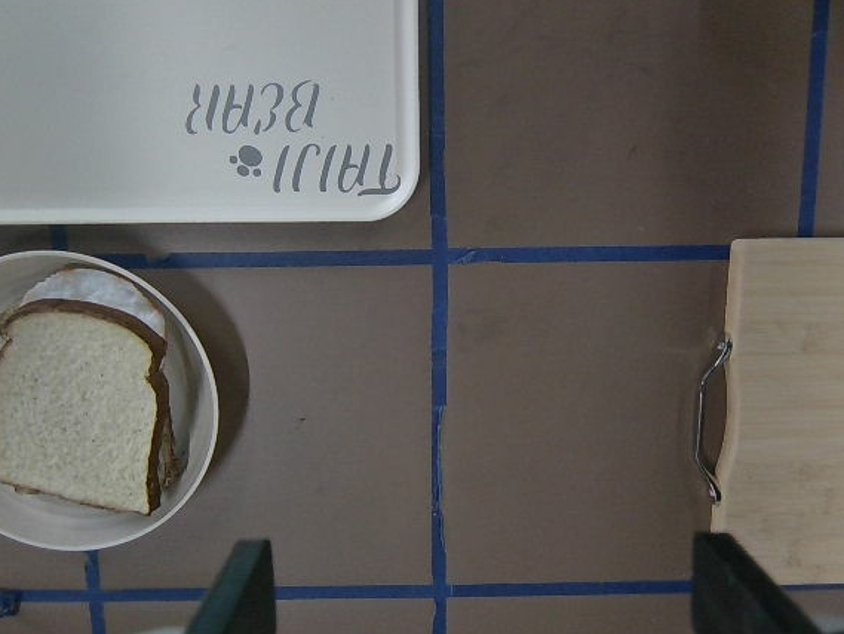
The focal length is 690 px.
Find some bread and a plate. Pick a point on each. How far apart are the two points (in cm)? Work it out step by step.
Bread: pixel (79, 413), depth ≈ 42.2 cm
Plate: pixel (46, 521), depth ≈ 46.1 cm
Offset across the image ≈ 9.0 cm
Depth offset = 46.1 - 42.2 = 3.9 cm
Distance = √(offset across the image² + depth offset²) = √(9.0² + 3.9²) = 9.8 cm
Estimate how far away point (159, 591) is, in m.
0.488
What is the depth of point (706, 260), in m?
0.448
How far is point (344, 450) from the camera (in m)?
0.470
